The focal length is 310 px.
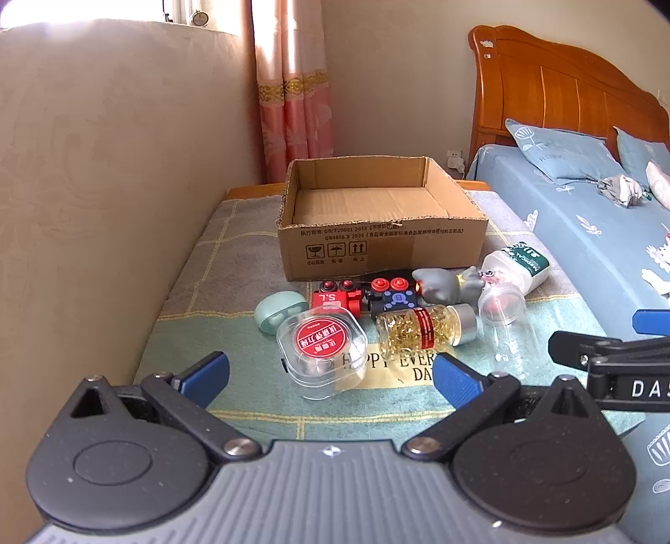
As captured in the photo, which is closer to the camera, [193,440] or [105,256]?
[193,440]

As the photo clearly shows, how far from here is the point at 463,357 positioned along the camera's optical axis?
28.7 centimetres

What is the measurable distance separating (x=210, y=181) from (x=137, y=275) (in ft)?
0.93

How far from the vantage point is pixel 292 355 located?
261 millimetres

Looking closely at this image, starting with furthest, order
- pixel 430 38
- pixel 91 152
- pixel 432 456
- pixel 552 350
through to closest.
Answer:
pixel 430 38, pixel 91 152, pixel 552 350, pixel 432 456

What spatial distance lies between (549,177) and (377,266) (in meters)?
1.07

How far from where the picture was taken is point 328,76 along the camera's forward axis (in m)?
1.24

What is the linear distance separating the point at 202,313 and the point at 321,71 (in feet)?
3.48

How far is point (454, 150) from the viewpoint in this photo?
1.47m

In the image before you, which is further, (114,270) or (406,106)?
(406,106)

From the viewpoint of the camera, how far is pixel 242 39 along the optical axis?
63.3 centimetres

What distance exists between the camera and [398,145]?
1.47m

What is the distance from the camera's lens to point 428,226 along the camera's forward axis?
0.34m

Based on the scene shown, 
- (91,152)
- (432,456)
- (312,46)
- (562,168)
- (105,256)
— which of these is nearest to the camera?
(432,456)

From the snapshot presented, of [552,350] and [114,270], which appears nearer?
[552,350]

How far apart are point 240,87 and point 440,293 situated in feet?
2.34

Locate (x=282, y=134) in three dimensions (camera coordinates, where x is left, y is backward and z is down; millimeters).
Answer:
(138, -799, -409)

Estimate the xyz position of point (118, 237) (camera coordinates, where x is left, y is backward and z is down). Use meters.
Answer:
(0.227, -0.275, -0.047)

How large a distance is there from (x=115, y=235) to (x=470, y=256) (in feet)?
1.38

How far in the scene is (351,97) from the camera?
4.288ft

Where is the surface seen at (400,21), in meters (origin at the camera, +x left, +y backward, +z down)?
(-0.318, -1.045, -1.195)

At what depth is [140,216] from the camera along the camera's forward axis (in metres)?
0.32

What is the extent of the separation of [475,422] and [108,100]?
0.39 m
